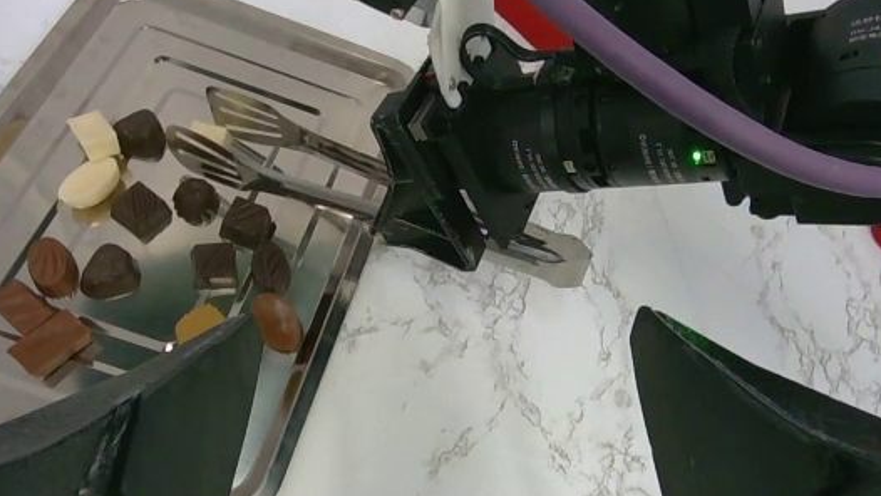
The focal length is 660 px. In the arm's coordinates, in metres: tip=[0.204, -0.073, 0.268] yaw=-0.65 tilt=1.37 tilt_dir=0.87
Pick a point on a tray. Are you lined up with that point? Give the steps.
Tray: pixel (7, 171)
Going straight down, the gripper lands at: (351, 489)
Gap right in the picture ≈ -0.229 m
Gap up in the picture ≈ 0.183 m
Picture right, in the arm's axes = (cos(yaw), sin(yaw)) = (cos(-0.65), sin(-0.65)) = (0.796, -0.605)
Picture up, in the arm's axes = (-sin(yaw), cos(yaw)) = (0.605, 0.796)
Move = gap right × picture right + gap up × picture up = -0.229 × (0.796, -0.605) + 0.183 × (0.605, 0.796) = (-0.072, 0.284) m
New position = tip + move = (0.204, -0.073) + (-0.072, 0.284) = (0.132, 0.211) m
Distance to move = √((-0.072)² + 0.284²) = 0.293 m
Lined up (within 0.02 m)? 0.293 ≥ 0.02, so no
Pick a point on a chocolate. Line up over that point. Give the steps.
Chocolate: pixel (141, 211)
Going straight down, the gripper lands at: (351, 489)
Gap right in the picture ≈ -0.140 m
Gap up in the picture ≈ 0.155 m
Picture right, in the arm's axes = (cos(yaw), sin(yaw)) = (cos(-0.65), sin(-0.65)) = (0.796, -0.605)
Picture up, in the arm's axes = (-sin(yaw), cos(yaw)) = (0.605, 0.796)
Move = gap right × picture right + gap up × picture up = -0.140 × (0.796, -0.605) + 0.155 × (0.605, 0.796) = (-0.018, 0.208) m
New position = tip + move = (0.204, -0.073) + (-0.018, 0.208) = (0.186, 0.135) m
Distance to move = √((-0.018)² + 0.208²) = 0.209 m
Lined up already (within 0.02 m)? 0.209 ≥ 0.02, so no
